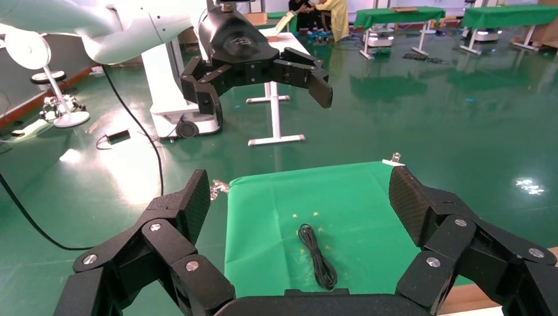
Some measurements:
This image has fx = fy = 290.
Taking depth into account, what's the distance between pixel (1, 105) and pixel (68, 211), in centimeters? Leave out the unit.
169.1
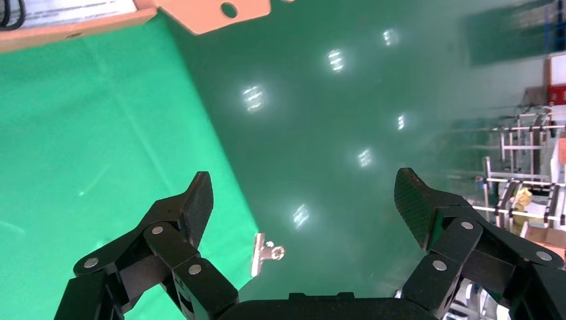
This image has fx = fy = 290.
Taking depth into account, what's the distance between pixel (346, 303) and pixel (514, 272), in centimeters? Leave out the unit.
6.1
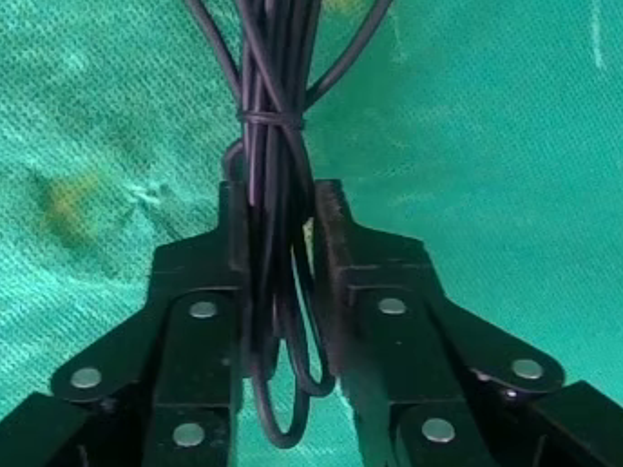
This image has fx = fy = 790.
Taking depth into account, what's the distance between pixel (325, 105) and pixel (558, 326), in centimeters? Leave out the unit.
10.2
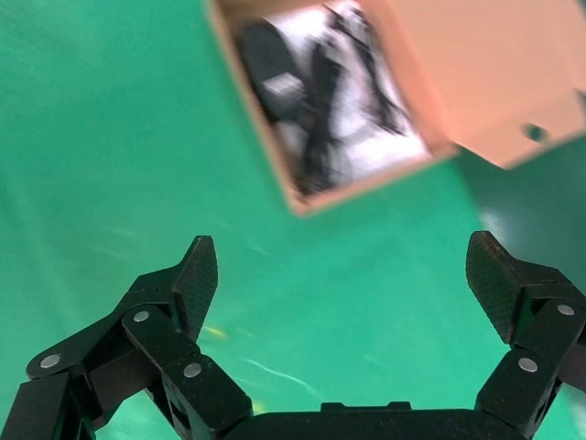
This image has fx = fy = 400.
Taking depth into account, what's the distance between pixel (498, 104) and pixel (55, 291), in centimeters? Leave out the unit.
51.3
